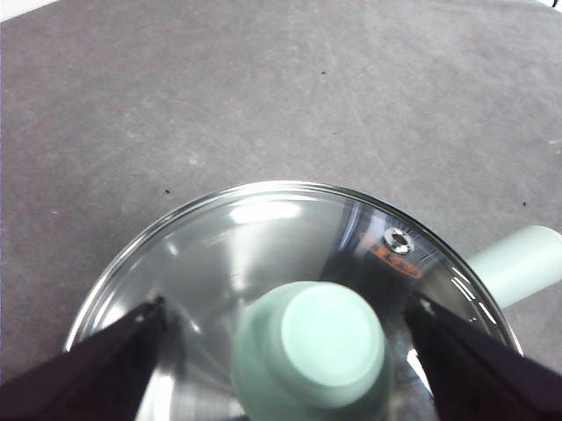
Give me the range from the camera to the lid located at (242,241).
6.2 inches
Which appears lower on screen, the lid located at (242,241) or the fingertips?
the fingertips
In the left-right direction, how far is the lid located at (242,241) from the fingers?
0.7 inches to the left
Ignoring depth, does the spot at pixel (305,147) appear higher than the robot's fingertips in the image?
yes
